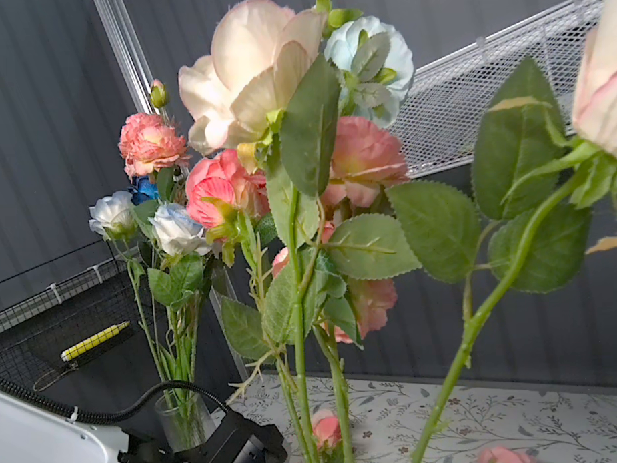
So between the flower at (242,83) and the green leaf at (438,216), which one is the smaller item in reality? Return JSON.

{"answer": "green leaf"}

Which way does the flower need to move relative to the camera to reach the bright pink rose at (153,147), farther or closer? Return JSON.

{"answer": "farther"}

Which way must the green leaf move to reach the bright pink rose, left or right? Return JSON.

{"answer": "left"}

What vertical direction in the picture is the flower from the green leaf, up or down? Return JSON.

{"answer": "up"}

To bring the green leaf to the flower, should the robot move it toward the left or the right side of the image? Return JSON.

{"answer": "left"}

